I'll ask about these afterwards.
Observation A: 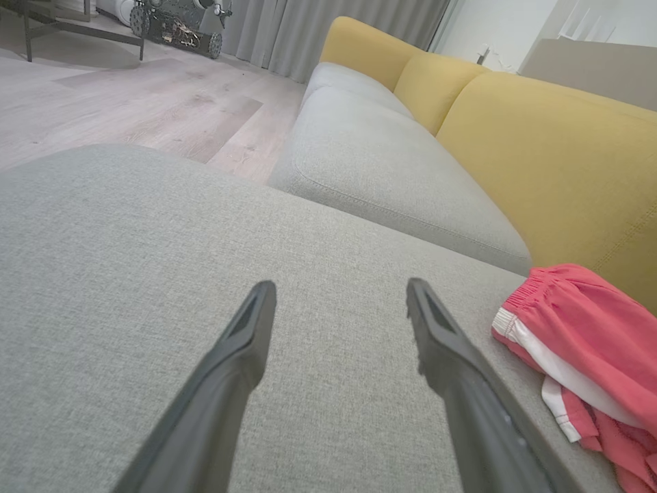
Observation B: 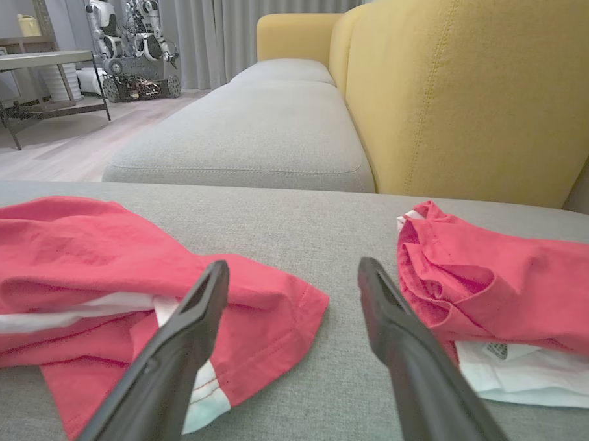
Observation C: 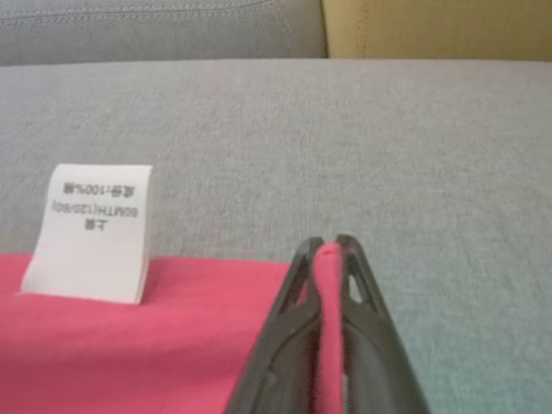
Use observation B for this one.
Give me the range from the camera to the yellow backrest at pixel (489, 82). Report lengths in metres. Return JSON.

{"value_m": 0.464}

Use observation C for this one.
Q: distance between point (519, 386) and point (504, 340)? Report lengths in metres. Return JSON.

{"value_m": 0.017}

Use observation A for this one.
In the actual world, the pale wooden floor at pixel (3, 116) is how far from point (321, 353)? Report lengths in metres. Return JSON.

{"value_m": 1.346}

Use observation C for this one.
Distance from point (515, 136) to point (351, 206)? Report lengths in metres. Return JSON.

{"value_m": 0.112}

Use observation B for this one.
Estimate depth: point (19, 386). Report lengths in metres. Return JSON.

{"value_m": 0.180}

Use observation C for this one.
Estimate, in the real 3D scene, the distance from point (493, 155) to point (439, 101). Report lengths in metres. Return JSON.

{"value_m": 0.057}

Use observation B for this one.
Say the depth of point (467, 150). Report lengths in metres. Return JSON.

{"value_m": 0.513}

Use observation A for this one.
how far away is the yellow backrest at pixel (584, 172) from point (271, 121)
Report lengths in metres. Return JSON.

{"value_m": 1.631}

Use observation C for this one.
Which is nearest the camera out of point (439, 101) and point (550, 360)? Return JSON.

{"value": "point (550, 360)"}

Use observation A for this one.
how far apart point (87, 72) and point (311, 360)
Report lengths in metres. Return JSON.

{"value_m": 1.943}

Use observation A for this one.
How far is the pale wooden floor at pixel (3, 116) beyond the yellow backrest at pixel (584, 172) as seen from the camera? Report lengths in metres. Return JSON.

{"value_m": 0.330}

